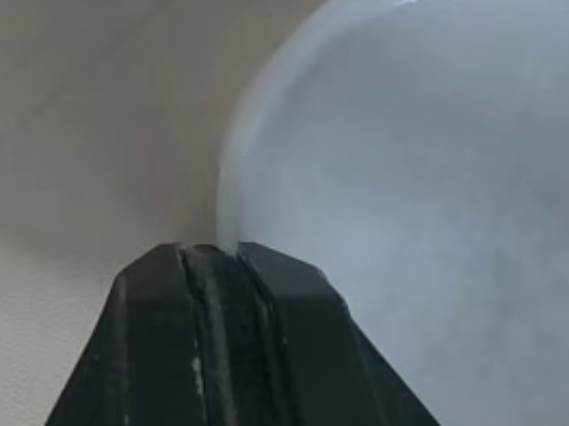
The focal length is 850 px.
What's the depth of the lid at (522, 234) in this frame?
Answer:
Roughly 0.106 m
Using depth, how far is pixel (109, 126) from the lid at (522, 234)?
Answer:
Roughly 0.051 m
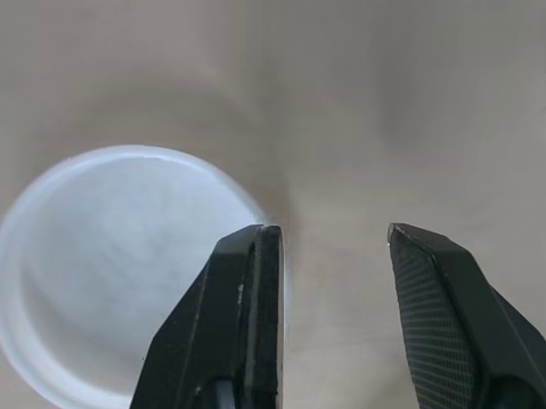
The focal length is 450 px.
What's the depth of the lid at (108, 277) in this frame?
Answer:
Roughly 0.113 m
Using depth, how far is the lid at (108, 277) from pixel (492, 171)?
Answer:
Roughly 0.105 m
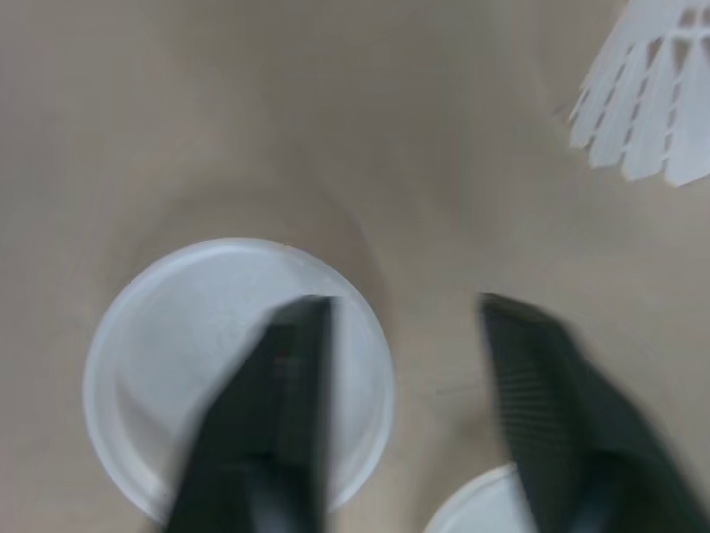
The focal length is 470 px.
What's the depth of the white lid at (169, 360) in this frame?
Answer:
Roughly 0.112 m
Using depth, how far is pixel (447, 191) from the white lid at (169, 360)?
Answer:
Roughly 0.080 m
